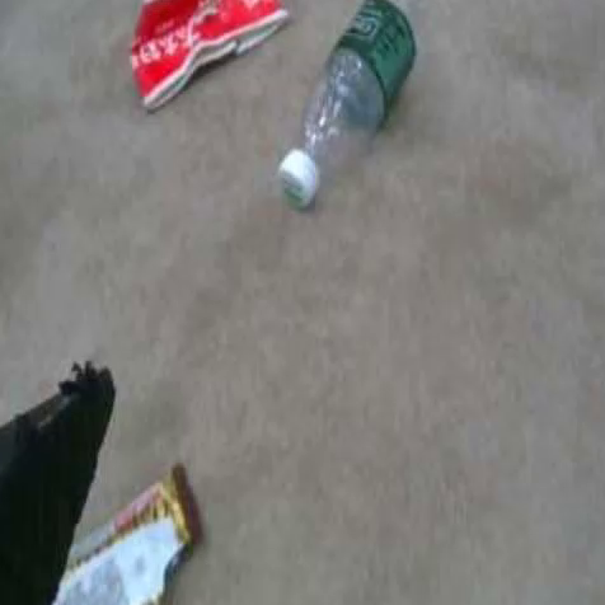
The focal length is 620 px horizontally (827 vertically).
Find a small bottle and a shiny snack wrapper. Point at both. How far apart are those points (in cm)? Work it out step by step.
Small bottle: at (367, 65), depth: about 49.4 cm
Shiny snack wrapper: at (122, 564), depth: about 36.9 cm
Difference across the image: about 31.7 cm
Depth difference = 49.4 - 36.9 = 12.5 cm
Distance = sqrt(difference across the image^2 + depth difference^2) = sqrt(31.7^2 + 12.5^2) = 34.1 cm
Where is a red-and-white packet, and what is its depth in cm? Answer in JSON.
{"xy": [207, 8], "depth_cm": 63.4}
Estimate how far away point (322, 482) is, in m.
0.39
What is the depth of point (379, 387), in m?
0.42
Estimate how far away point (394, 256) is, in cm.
46.9
